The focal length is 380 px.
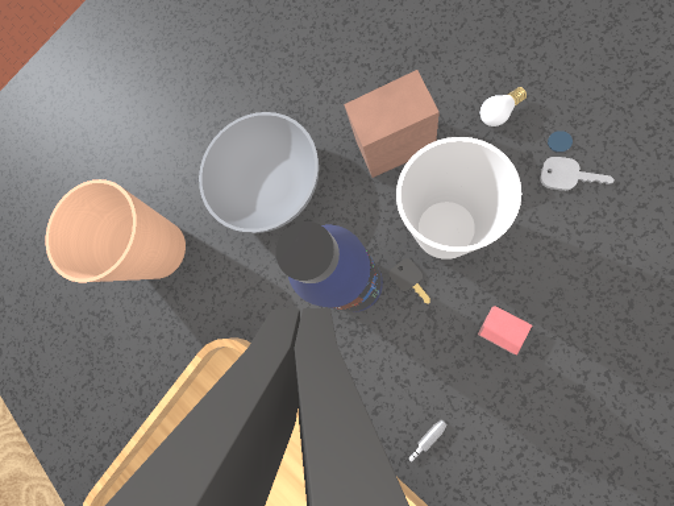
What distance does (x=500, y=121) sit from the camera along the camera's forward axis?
0.320 metres

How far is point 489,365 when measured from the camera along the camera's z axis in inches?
11.87

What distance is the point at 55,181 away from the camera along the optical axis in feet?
1.396

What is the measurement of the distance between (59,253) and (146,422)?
16.1 cm

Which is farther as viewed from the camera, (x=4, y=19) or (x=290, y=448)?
(x=4, y=19)

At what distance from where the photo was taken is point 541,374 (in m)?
0.293

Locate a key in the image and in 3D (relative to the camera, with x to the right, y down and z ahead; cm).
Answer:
(408, 278), at (6.1, 2.2, 32.3)

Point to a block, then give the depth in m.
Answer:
(504, 330), 0.292 m

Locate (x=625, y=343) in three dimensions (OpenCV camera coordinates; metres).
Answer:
(0.217, 0.068, 0.285)

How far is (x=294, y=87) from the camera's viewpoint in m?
0.384

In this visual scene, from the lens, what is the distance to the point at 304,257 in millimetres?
187

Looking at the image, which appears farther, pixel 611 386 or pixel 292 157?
pixel 292 157

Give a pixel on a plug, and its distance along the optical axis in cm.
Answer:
[429, 438], 29.3 cm

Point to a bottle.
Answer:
[319,258]

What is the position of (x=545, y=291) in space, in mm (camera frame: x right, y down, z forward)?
(167, 31, 303)

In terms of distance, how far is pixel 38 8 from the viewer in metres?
1.572

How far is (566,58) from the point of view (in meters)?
0.333

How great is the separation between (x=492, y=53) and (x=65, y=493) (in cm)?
57.0

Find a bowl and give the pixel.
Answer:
(258, 173)

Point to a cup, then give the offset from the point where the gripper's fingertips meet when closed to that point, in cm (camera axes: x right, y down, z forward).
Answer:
(458, 195), offset (11.0, -7.3, 20.1)

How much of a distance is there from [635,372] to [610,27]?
0.290 m

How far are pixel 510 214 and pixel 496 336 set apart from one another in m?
0.108

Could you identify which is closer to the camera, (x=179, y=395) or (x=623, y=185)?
(x=623, y=185)
